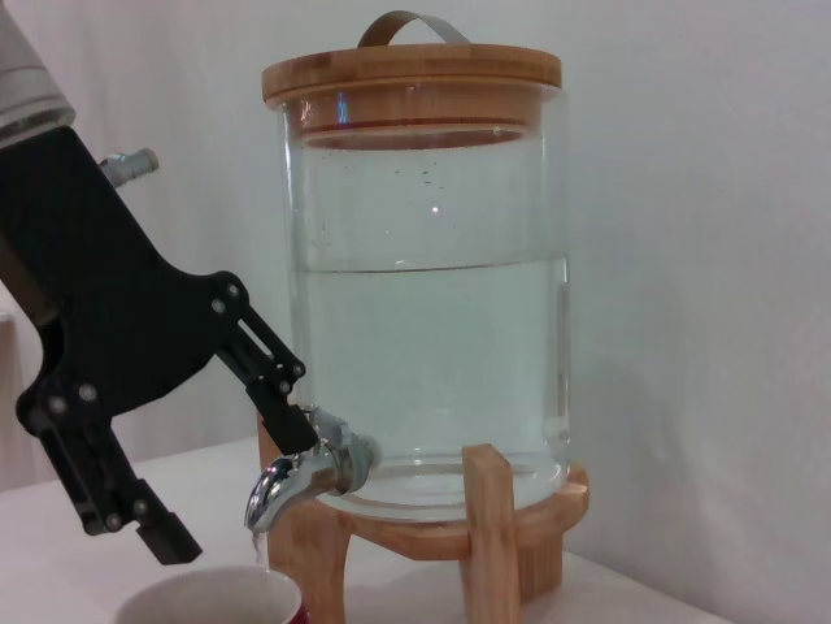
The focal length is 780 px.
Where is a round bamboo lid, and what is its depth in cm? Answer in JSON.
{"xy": [455, 94], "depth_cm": 35.4}
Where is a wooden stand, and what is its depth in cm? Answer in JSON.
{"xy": [507, 549], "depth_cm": 35.5}
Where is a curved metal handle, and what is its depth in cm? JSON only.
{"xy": [391, 22], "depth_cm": 41.3}
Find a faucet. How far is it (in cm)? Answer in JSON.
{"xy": [335, 464], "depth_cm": 38.8}
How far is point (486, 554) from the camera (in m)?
0.361
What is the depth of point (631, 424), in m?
0.543
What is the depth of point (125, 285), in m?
0.270
